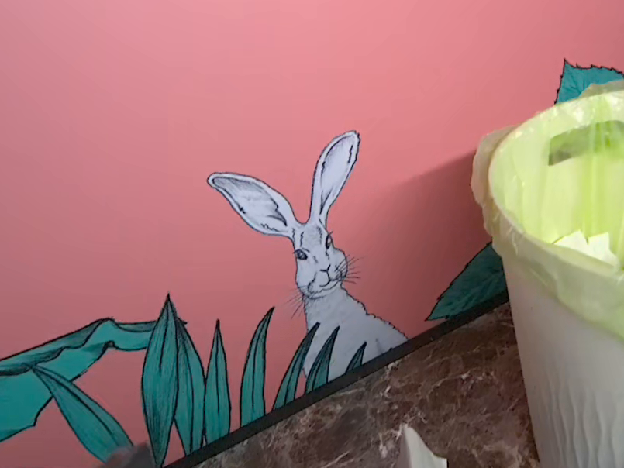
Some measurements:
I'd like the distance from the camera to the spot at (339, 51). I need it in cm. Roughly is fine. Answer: 54 cm
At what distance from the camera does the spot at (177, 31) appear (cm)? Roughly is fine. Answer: 49 cm
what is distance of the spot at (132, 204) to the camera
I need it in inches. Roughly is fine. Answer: 21 in
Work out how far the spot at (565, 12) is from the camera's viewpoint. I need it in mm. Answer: 583 mm
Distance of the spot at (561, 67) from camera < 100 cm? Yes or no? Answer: Yes
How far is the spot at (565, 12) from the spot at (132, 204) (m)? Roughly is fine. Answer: 0.53 m
